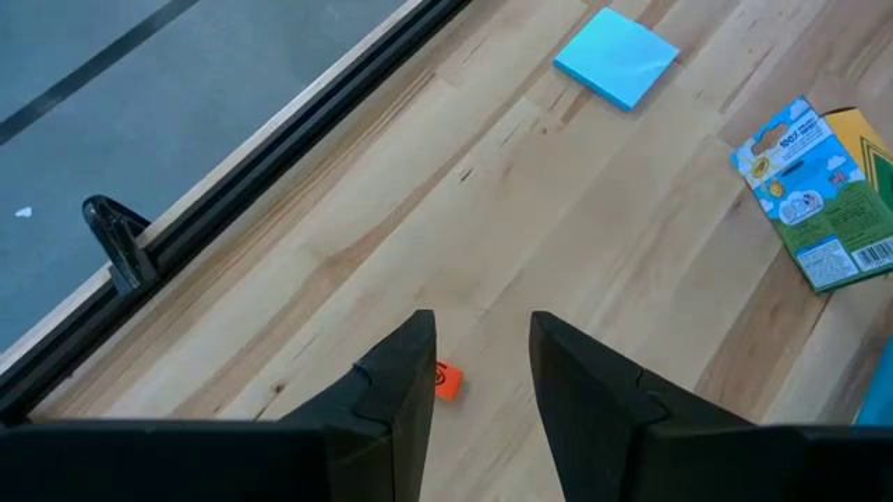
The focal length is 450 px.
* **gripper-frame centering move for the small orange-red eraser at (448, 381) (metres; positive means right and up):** -0.012, -0.122
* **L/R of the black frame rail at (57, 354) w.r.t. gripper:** left
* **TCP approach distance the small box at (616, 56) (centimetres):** 32.2
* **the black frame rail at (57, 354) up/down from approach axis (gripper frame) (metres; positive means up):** -0.107
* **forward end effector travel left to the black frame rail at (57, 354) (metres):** 0.157
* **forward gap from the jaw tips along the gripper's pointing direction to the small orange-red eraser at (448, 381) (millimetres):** 152
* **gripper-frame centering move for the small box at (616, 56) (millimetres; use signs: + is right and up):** +130, +84
